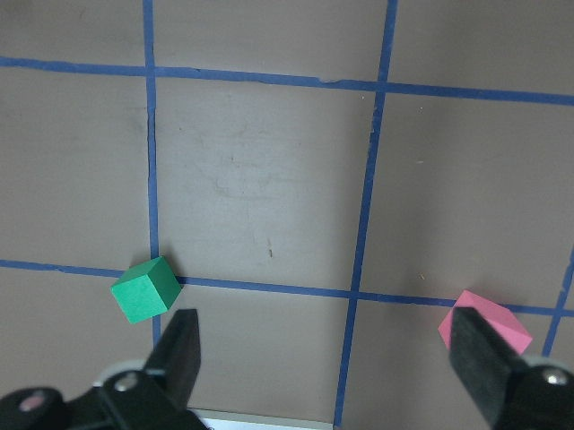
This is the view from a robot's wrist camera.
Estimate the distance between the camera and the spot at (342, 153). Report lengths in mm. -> 455
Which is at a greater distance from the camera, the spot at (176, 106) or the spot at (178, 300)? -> spot at (178, 300)
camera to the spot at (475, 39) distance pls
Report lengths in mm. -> 413
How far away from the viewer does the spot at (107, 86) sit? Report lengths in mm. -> 448
